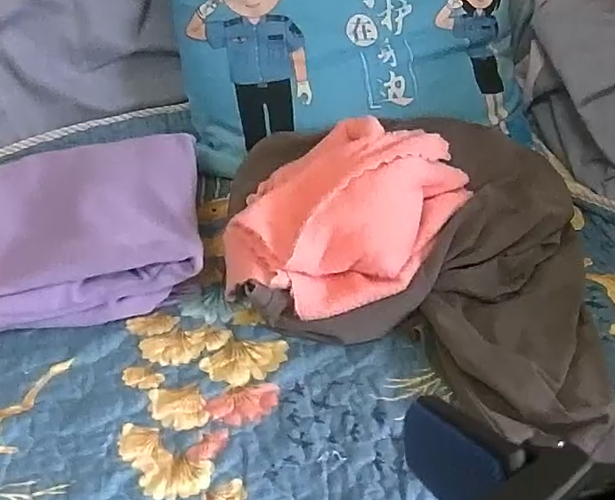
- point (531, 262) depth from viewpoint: 522 millimetres
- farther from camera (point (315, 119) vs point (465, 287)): point (315, 119)
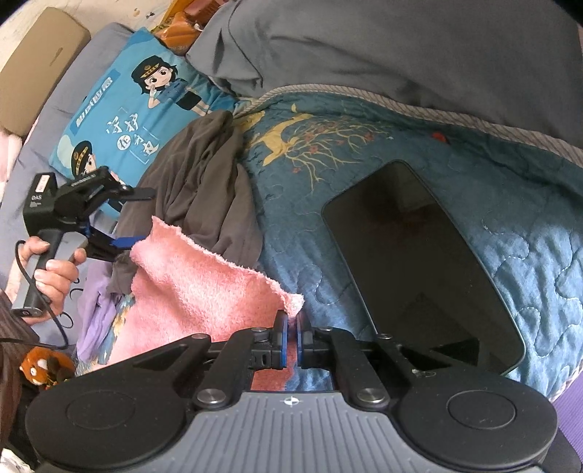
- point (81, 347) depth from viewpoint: 402 millimetres
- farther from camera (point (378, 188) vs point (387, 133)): point (387, 133)
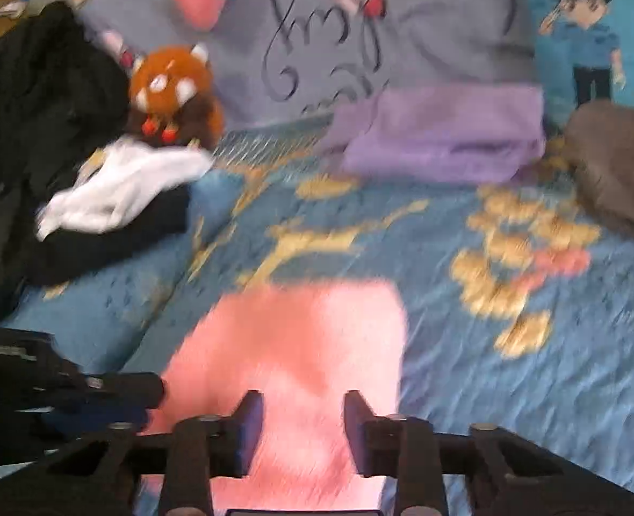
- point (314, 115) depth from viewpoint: 686 millimetres
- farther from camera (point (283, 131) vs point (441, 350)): point (283, 131)
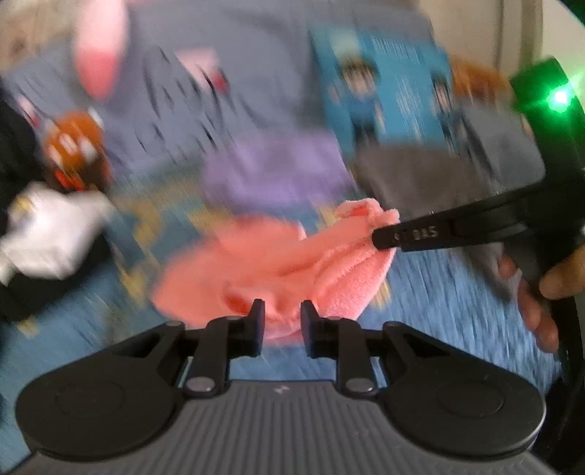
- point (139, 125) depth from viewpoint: 612 millimetres
